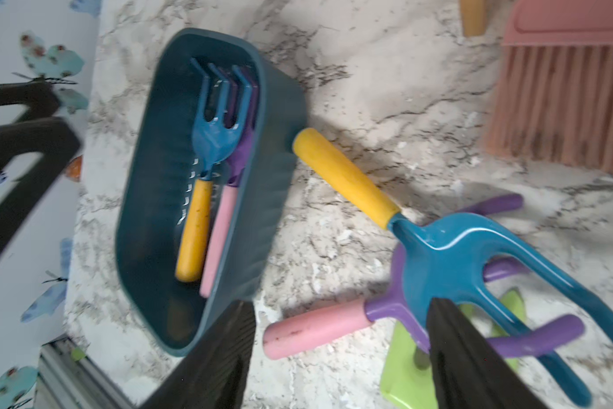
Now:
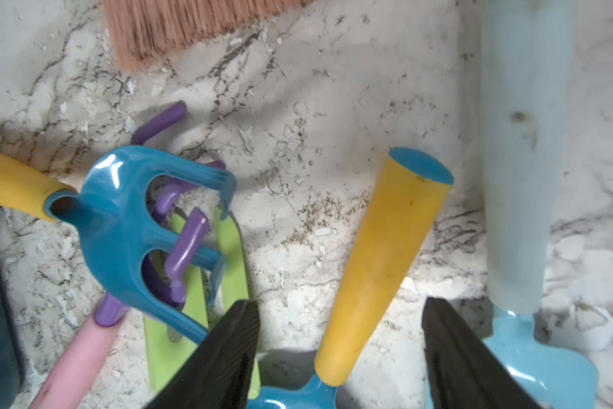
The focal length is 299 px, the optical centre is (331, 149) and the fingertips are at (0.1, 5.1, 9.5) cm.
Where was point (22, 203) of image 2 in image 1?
[371, 209]
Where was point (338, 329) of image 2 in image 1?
out of view
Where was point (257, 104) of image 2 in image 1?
[603, 236]
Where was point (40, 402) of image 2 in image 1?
[286, 336]
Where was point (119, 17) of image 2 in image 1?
[511, 117]
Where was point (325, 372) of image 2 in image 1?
out of view
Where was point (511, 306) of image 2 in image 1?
out of view
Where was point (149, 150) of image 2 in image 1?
[506, 232]
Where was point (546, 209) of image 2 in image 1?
out of view
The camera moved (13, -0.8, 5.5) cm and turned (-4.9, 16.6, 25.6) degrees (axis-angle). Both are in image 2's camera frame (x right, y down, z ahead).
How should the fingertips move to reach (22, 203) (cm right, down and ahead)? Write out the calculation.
In image 1: (371, 209)
Lens distortion: small
With the camera's turn undone = (371, 209) rotated by (4.9, -16.6, -25.6) degrees = (303, 179)
Disparity in x = 303 - 22 = 281 px
Pixels from centre = 303 - 331 = -28 px
Depth = (focal length * move right - pixels from centre * move ahead) / disparity = (299 * 13 - (-28) * 5.5) / 281 = (3887 - (-154)) / 281 = 4041 / 281 = 14.4 cm
Right of the camera ≈ -15.0 cm
Down from the camera ≈ 2.4 cm
From the fingertips = (right, down, depth) - fingertips = (-15.0, 2.4, 14.4) - (0.1, 5.1, 9.5) = (-15.1, -2.7, 4.9) cm
If I closed now, would that point be between the fingertips? no
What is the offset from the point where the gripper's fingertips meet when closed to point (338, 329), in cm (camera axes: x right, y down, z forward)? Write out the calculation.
In image 1: out of view, so can't triangulate
Depth by eye ≈ 12.6 cm
Right of the camera ≈ 0.3 cm
Down from the camera ≈ 7.1 cm
From the fingertips = (right, down, depth) - fingertips = (0.3, 7.1, 12.6) - (0.1, 5.1, 9.5) = (0.2, 2.0, 3.1) cm
If I closed now, would that point be between the fingertips? no
